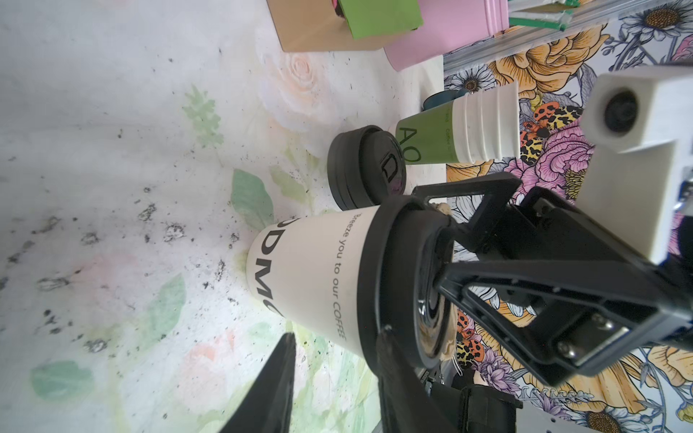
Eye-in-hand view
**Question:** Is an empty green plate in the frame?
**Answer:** no

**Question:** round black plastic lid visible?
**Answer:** yes

